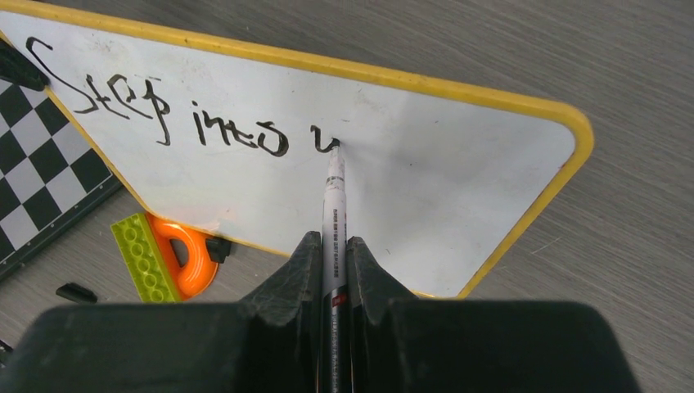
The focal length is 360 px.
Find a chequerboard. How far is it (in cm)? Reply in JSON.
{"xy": [56, 178], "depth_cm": 35.9}
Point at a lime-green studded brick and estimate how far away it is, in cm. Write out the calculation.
Location: (155, 286)
Opposite edges: (129, 270), (161, 256)
Span in pixels = sqrt((161 - 129)^2 + (270 - 256)^2) = 35 px
Physical span: about 3.5 cm
Depth = focal length * physical span / span in pixels = 360 * 3.5 / 35 = 36.0 cm
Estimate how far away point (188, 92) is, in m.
0.195
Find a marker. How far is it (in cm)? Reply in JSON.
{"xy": [335, 363], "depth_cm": 9.3}
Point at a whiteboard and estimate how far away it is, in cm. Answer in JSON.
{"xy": [179, 110], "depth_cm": 20.8}
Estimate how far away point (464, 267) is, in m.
0.254
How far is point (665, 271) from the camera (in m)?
0.297
